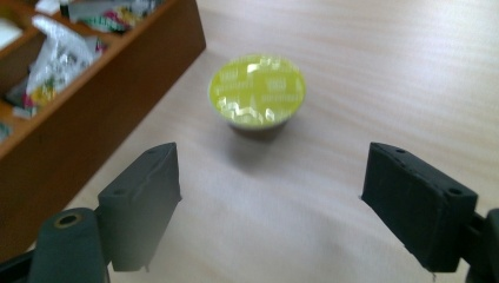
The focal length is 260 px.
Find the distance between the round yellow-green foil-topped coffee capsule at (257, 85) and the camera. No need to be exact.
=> 14 cm
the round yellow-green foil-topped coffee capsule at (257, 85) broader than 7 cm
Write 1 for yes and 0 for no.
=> 0
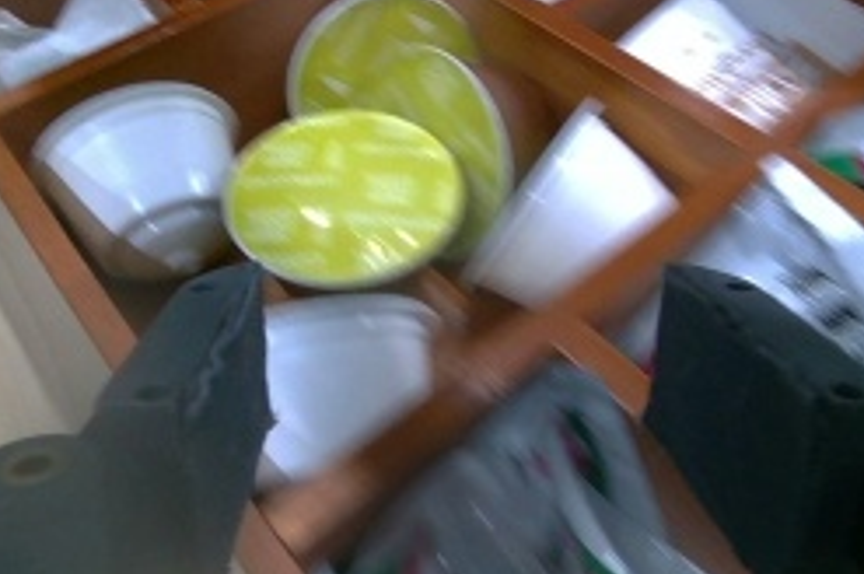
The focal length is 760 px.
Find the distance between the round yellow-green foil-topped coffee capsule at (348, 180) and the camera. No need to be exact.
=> 18 cm
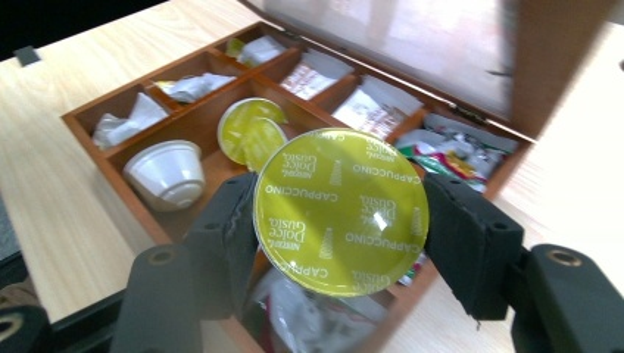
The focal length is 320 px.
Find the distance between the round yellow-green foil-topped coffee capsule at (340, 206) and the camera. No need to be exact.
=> 9 cm
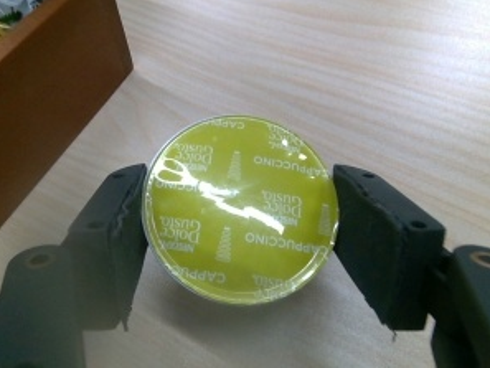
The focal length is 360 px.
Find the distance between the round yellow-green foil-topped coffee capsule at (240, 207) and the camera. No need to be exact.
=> 9 cm
